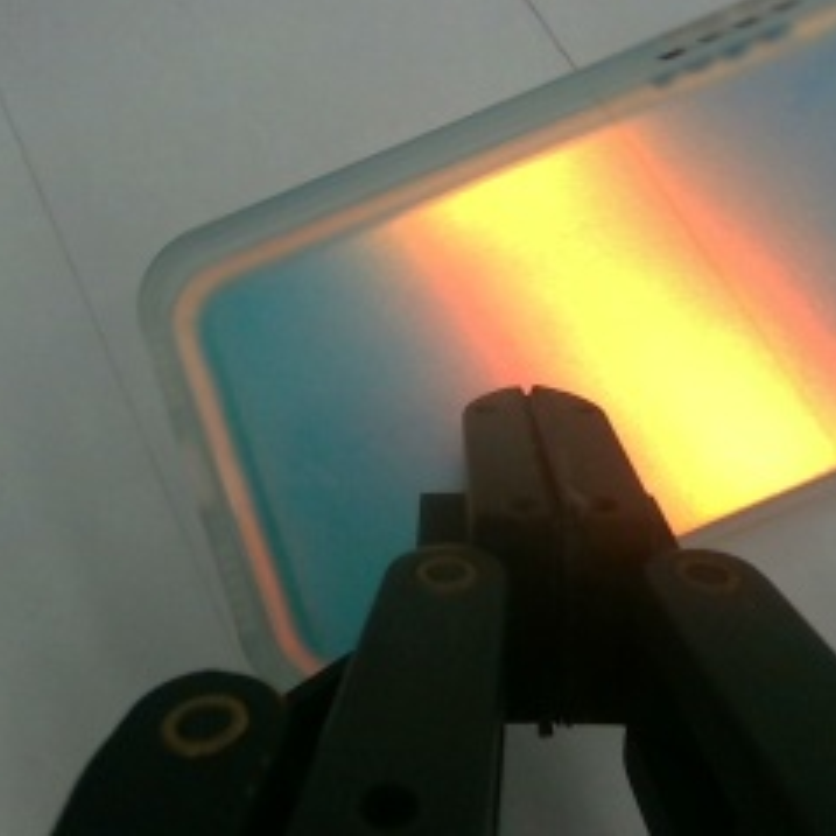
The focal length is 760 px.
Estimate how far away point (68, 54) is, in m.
0.14
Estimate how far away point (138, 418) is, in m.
0.12
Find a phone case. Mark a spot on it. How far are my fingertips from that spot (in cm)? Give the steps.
Where the fingertips would meet: pixel (516, 459), depth ≈ 11.2 cm
Phone case: pixel (701, 239), depth ≈ 11.9 cm
Ahead = object depth - fingertip depth = 11.9 - 11.2 = 0.7 cm
Right of the fingertips ≈ 2.9 cm
Down from the fingertips ≈ -3.4 cm
Distance = √(ahead² + right² + down²) = √(0.7² + 2.9² + (-3.4)²) = 4.5 cm
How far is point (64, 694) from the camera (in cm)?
11.5
